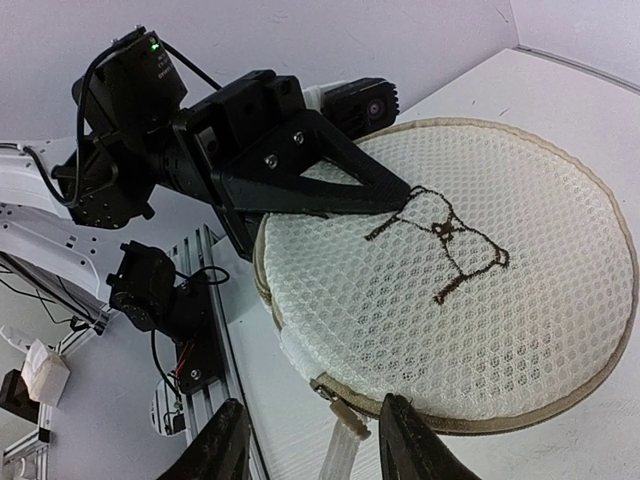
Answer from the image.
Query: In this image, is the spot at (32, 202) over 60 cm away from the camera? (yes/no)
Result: No.
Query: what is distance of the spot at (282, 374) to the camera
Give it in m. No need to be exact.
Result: Roughly 0.36 m.
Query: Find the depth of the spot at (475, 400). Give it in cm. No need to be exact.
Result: Roughly 9 cm.
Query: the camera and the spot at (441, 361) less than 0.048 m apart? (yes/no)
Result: No.
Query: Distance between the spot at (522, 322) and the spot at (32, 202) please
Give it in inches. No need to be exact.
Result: Roughly 14 in.
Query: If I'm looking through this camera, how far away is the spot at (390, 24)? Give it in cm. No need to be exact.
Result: Roughly 49 cm.
